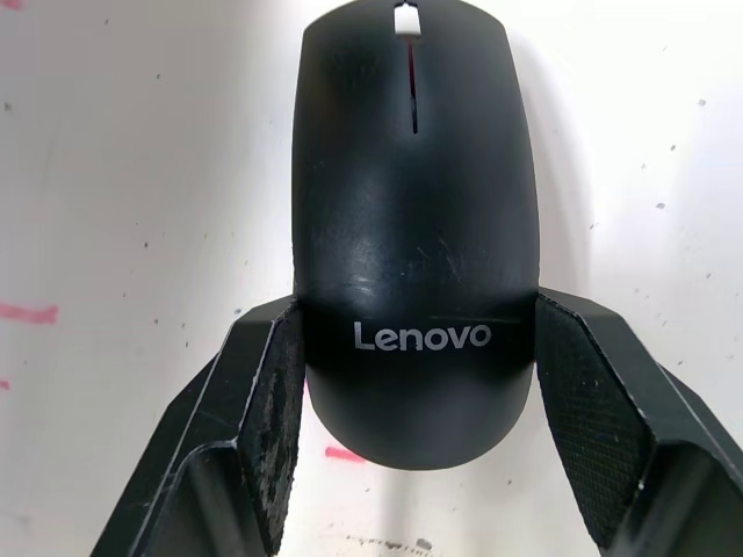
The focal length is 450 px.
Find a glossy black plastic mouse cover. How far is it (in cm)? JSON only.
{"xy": [416, 231], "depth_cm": 8.7}
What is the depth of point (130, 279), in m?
0.133
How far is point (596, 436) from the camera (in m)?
0.066
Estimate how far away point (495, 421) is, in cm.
9.1
